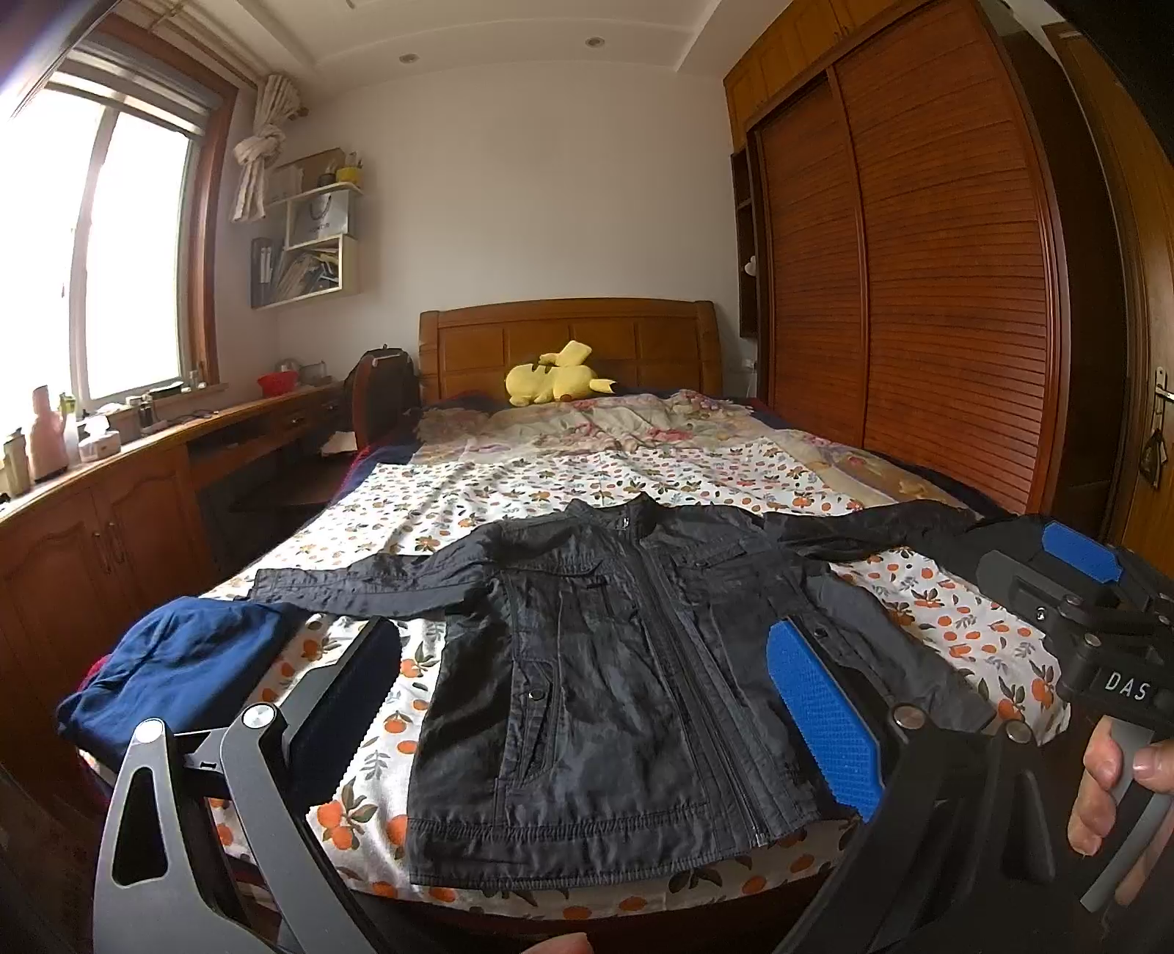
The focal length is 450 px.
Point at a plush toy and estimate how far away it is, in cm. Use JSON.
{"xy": [560, 376], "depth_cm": 193.7}
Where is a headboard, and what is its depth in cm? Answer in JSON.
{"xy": [646, 343], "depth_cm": 211.5}
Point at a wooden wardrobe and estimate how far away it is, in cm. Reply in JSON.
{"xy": [927, 319], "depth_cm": 85.3}
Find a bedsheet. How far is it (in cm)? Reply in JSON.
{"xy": [690, 448], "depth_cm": 136.8}
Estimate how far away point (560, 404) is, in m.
1.892
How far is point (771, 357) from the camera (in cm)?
181.2
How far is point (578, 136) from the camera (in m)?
1.809
